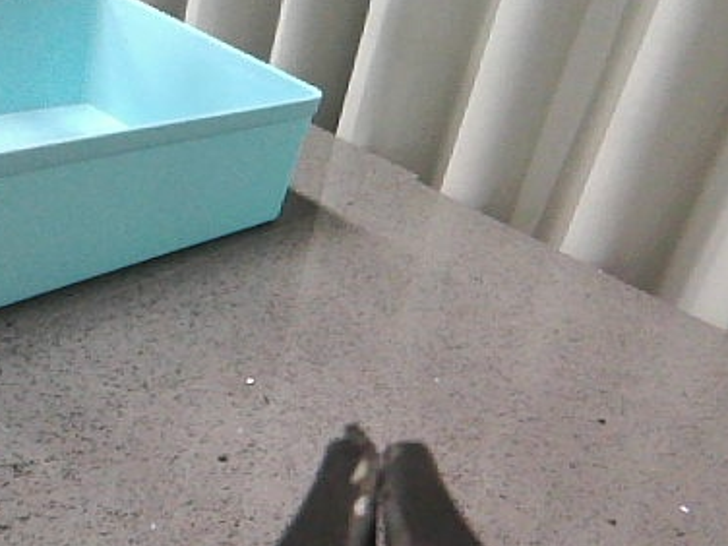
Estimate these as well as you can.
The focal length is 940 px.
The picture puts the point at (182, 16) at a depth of 99.8 cm.
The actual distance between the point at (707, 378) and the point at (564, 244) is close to 18.2 cm.
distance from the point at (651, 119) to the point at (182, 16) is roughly 52.6 cm
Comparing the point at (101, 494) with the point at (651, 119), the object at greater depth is the point at (651, 119).
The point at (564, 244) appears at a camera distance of 79.0 cm.
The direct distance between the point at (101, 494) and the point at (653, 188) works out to 48.3 cm.
